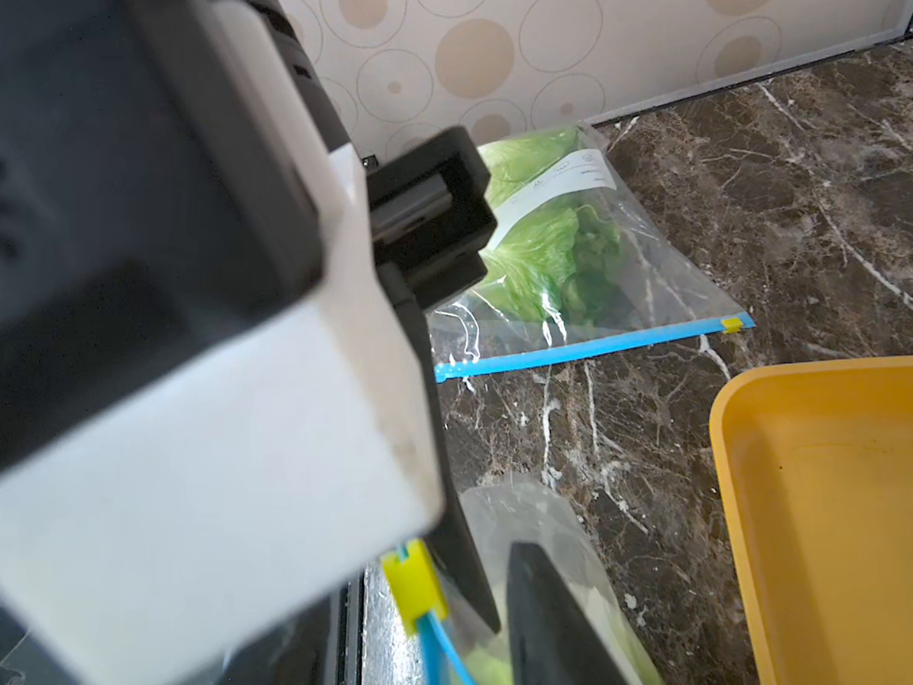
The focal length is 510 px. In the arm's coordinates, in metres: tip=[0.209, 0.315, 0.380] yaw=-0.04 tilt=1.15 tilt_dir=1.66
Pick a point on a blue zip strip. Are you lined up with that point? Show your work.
Blue zip strip: at (629, 340)
Going straight down, the gripper lands at: (455, 602)
Gap right in the picture ≈ 0.094 m
Gap up in the picture ≈ 0.207 m
Picture right, in the arm's axes = (cos(yaw), sin(yaw)) = (cos(-0.04), sin(-0.04)) = (0.999, -0.040)
Picture up, in the arm's axes = (-sin(yaw), cos(yaw)) = (0.040, 0.999)
Move = gap right × picture right + gap up × picture up = 0.094 × (0.999, -0.040) + 0.207 × (0.040, 0.999) = (0.102, 0.203) m
New position = tip + move = (0.209, 0.315) + (0.102, 0.203) = (0.311, 0.518) m
Length of the move = √(0.102² + 0.203²) = 0.227 m
Lined up (within 0.02 m)? 0.227 ≥ 0.02, so no
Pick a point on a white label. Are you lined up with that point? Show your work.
White label: at (578, 172)
Going straight down, the gripper lands at: (455, 602)
Gap right in the picture ≈ 0.083 m
Gap up in the picture ≈ 0.354 m
Picture right, in the arm's axes = (cos(yaw), sin(yaw)) = (cos(-0.04), sin(-0.04)) = (0.999, -0.040)
Picture up, in the arm's axes = (-sin(yaw), cos(yaw)) = (0.040, 0.999)
Move = gap right × picture right + gap up × picture up = 0.083 × (0.999, -0.040) + 0.354 × (0.040, 0.999) = (0.097, 0.350) m
New position = tip + move = (0.209, 0.315) + (0.097, 0.350) = (0.306, 0.665) m
Length of the move = √(0.097² + 0.350²) = 0.363 m
Lined up (within 0.02 m)? 0.363 ≥ 0.02, so no
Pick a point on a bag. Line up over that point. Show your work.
Bag: at (588, 287)
Going straight down, the gripper lands at: (455, 602)
Gap right in the picture ≈ 0.072 m
Gap up in the picture ≈ 0.253 m
Picture right, in the arm's axes = (cos(yaw), sin(yaw)) = (cos(-0.04), sin(-0.04)) = (0.999, -0.040)
Picture up, in the arm's axes = (-sin(yaw), cos(yaw)) = (0.040, 0.999)
Move = gap right × picture right + gap up × picture up = 0.072 × (0.999, -0.040) + 0.253 × (0.040, 0.999) = (0.082, 0.250) m
New position = tip + move = (0.209, 0.315) + (0.082, 0.250) = (0.291, 0.565) m
Length of the move = √(0.082² + 0.250²) = 0.263 m
Already lined up (within 0.02 m)? 0.263 ≥ 0.02, so no
